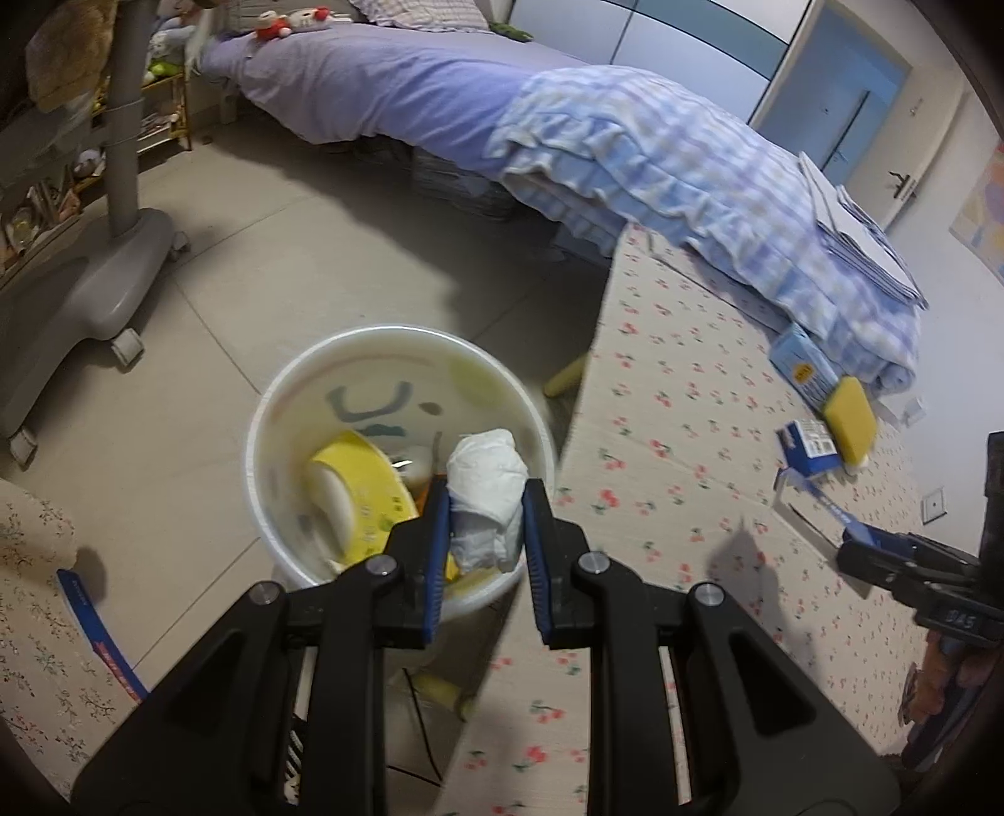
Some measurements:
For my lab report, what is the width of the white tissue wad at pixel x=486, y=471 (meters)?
0.02 m
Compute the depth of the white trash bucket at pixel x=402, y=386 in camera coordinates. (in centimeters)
30 cm
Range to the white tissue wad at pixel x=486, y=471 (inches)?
5 in
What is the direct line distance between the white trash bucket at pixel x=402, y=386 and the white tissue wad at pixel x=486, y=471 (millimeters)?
202 mm
